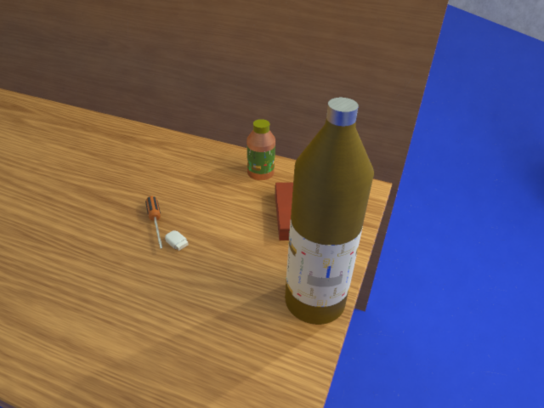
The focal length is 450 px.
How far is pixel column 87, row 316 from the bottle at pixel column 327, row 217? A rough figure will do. 15 inches
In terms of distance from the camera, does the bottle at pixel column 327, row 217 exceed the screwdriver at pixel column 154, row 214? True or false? False
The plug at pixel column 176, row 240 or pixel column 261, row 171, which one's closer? The plug at pixel column 176, row 240
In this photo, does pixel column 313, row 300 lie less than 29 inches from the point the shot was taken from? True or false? True
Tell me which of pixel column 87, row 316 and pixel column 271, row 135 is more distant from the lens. Pixel column 271, row 135
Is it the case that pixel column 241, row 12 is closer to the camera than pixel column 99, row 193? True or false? False
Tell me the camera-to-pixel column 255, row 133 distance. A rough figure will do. 32 inches
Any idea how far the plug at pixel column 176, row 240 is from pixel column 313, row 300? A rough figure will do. 10 inches
